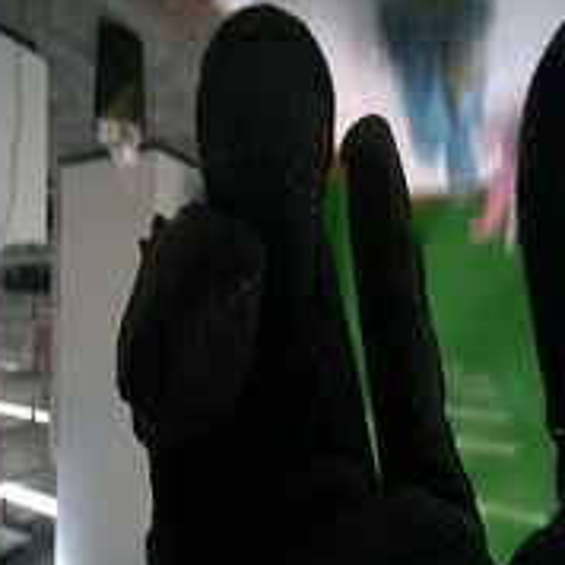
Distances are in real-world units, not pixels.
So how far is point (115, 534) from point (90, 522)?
0.23 m.
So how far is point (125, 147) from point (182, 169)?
1.04 m.
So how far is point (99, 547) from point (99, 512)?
0.14 m.
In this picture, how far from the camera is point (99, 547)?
2.68 m.
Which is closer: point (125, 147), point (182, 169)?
Point (125, 147).
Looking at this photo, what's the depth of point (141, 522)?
2.56 m.
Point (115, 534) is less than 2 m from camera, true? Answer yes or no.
No.
